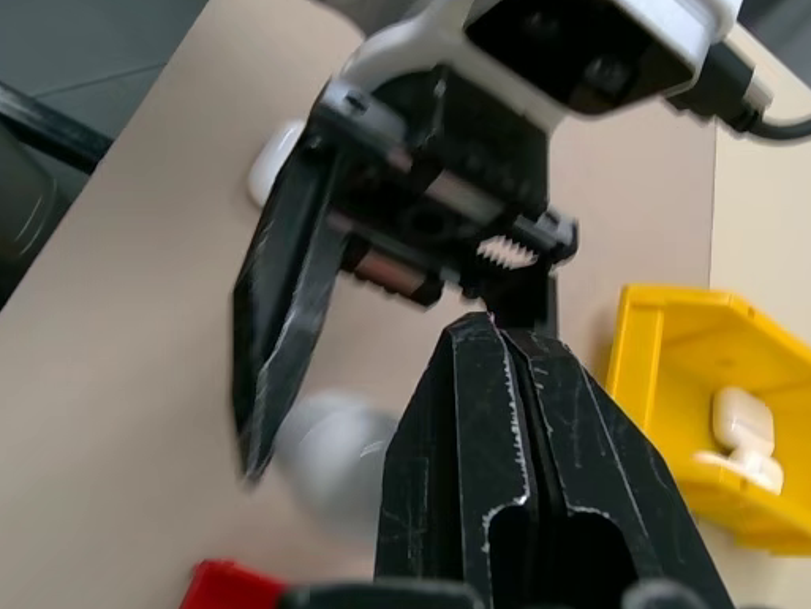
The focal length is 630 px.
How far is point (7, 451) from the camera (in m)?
0.22
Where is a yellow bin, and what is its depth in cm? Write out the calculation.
Position in the image: (688, 344)
Opposite edges: (734, 533), (755, 310)
Apparent size = sqrt((755 - 734)^2 + (533 - 310)^2) = 224 px
True size: about 13.4 cm
Distance from the camera = focal length * true size / apparent size = 630 * 13.4 / 224 = 37.7 cm
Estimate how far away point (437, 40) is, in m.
0.14
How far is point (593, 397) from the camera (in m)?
0.07
